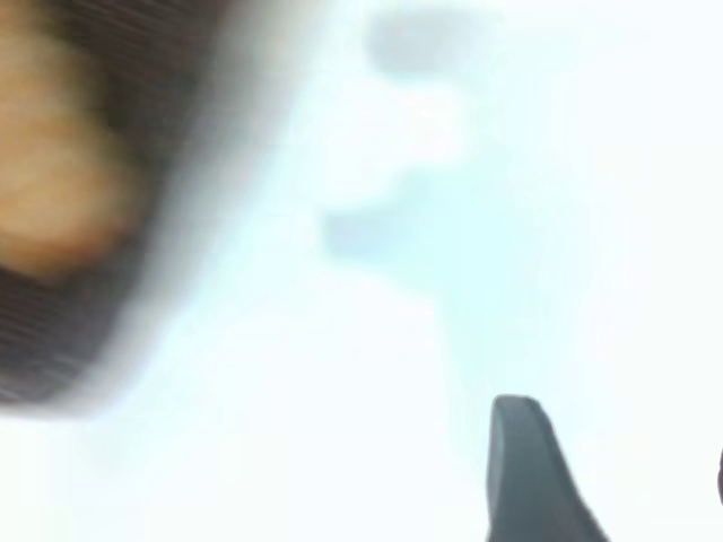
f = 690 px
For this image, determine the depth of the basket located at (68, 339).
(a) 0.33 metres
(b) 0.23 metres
a
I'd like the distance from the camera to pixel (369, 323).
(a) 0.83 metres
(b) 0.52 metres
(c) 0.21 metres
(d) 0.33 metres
d
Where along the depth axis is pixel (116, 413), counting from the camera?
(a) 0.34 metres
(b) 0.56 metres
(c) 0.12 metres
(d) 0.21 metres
a
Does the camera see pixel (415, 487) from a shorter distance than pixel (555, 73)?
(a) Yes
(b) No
b
